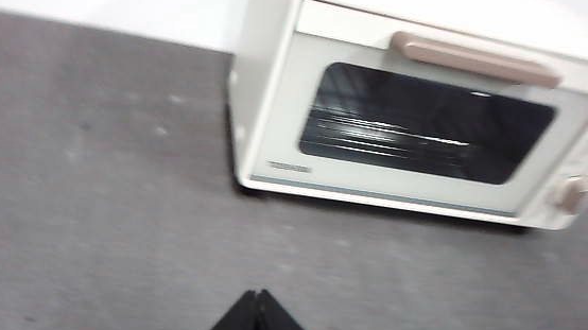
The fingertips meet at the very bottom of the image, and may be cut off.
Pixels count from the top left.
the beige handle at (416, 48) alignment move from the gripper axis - Right: 4.4 inches and up: 2.3 inches.
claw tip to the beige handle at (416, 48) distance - 11.3 inches.
